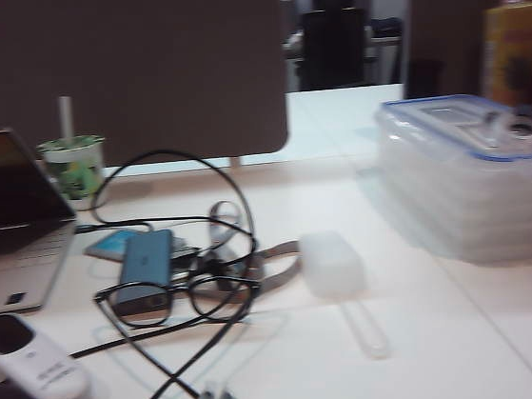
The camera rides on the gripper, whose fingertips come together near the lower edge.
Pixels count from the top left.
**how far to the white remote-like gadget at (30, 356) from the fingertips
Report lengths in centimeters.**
28.5 centimeters

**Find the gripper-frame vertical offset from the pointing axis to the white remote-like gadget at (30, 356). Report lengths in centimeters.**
down: 17.1 centimeters

